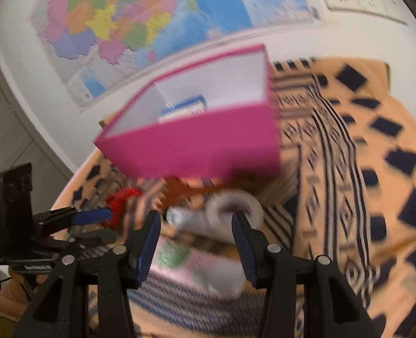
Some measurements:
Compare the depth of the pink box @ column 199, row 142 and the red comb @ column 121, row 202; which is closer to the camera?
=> pink box
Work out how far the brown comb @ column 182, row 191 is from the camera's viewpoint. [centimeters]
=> 24.1
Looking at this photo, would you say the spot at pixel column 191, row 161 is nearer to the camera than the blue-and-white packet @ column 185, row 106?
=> yes
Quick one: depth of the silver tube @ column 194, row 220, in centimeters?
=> 19.1
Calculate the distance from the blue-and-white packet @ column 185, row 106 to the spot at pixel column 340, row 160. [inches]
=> 12.7
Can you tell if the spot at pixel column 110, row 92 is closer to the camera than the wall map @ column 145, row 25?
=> no
